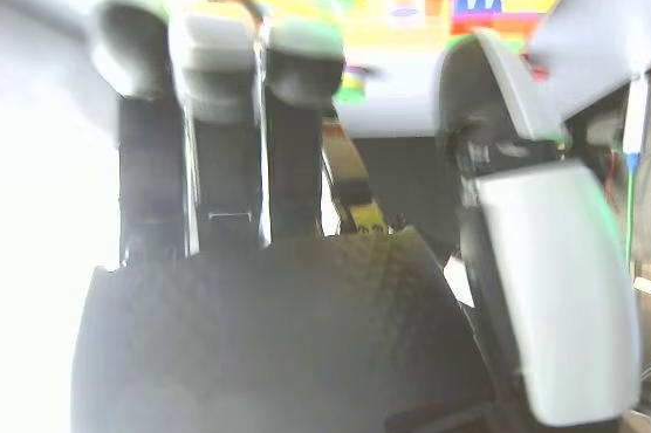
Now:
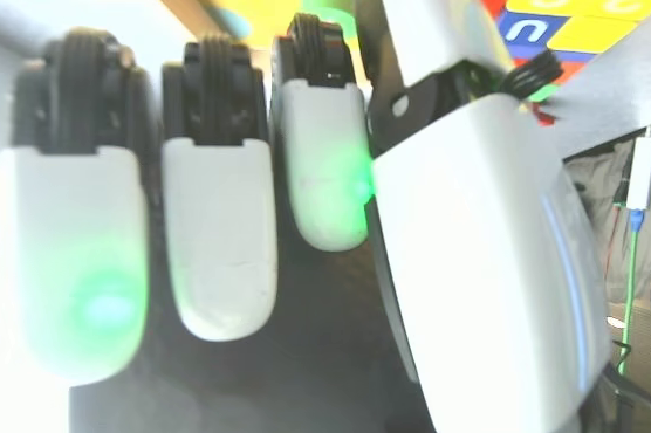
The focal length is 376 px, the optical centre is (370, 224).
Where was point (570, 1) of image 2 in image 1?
out of view
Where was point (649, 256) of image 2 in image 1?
out of view
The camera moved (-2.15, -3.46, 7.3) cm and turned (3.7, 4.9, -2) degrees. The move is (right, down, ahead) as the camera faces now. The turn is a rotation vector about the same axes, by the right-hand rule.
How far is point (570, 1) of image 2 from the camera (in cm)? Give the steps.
Same point in image 1: out of view, so can't triangulate
Estimated depth ≈ 15.4 cm
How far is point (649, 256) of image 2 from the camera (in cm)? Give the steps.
Same point in image 1: out of view, so can't triangulate
Estimated depth ≈ 139.4 cm
